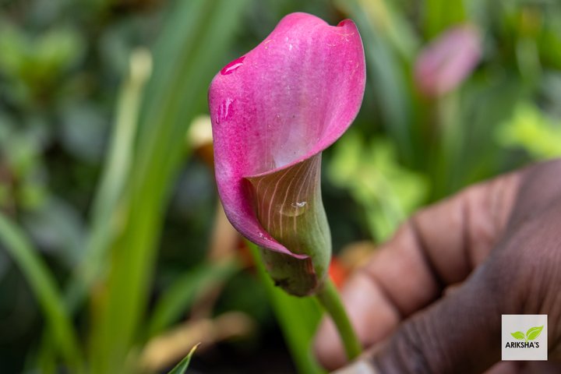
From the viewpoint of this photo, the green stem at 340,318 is 31.8 cm away.
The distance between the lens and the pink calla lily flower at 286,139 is 28.7 cm.
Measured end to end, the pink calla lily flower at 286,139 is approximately 8.2 cm.
